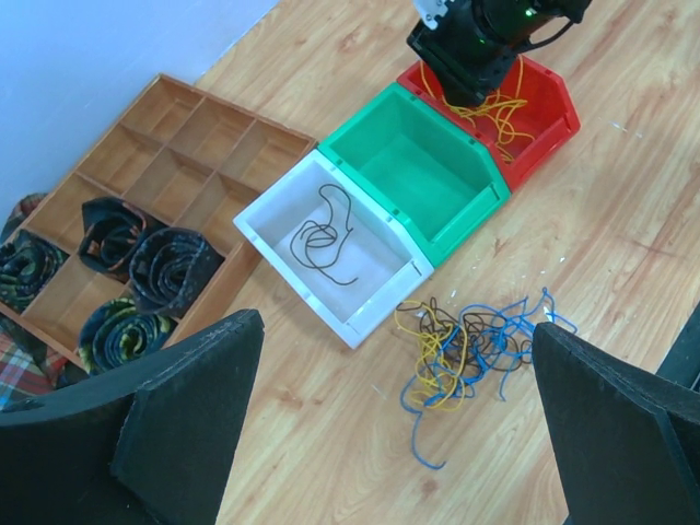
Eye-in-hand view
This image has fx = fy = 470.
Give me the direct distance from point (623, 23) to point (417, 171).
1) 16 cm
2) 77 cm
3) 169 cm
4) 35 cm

4

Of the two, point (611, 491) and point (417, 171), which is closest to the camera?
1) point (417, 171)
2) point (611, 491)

2

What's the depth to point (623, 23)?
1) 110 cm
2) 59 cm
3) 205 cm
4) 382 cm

2

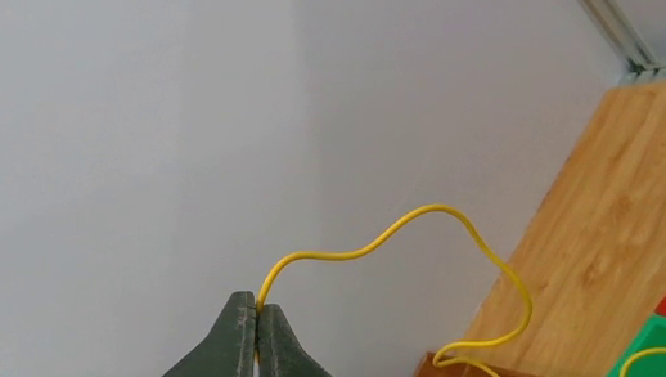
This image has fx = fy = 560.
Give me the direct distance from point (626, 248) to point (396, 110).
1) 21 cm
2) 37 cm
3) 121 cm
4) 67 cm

2

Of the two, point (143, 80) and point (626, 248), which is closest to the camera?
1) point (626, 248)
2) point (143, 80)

2

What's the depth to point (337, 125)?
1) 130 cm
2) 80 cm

2

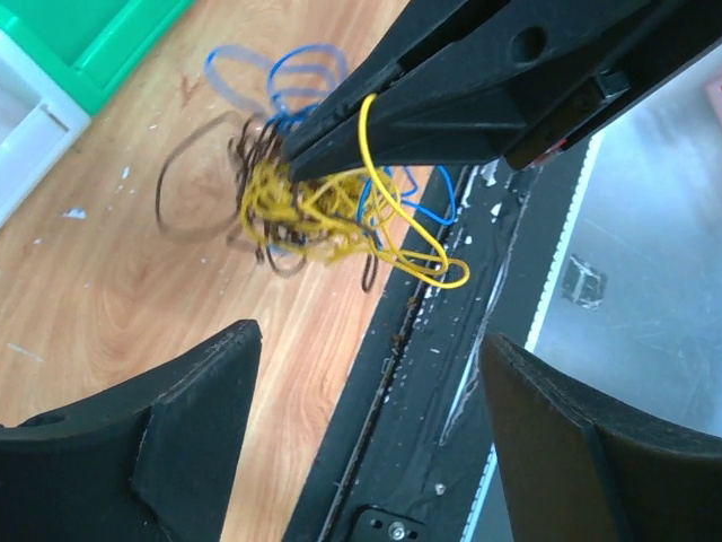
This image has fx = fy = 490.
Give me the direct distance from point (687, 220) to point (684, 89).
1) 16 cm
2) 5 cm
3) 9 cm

1

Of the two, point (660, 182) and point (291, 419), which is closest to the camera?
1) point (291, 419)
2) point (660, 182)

1

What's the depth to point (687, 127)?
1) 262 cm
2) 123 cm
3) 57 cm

3

